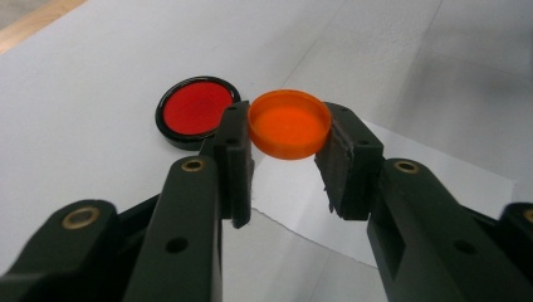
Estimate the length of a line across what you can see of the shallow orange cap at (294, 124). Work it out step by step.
True size: about 2.3 cm
Opposite edges: (249, 124), (329, 124)
Size in the image = 329 - 249 = 80 px
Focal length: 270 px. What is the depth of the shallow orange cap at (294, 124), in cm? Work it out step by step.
Depth = focal length * true size / size in the image = 270 * 2.3 / 80 = 7.8 cm
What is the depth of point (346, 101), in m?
0.226
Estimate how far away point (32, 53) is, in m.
0.293
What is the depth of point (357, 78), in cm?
24.0
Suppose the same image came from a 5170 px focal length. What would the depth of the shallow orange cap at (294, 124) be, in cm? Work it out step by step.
Depth = focal length * true size / size in the image = 5170 * 2.3 / 80 = 148.6 cm
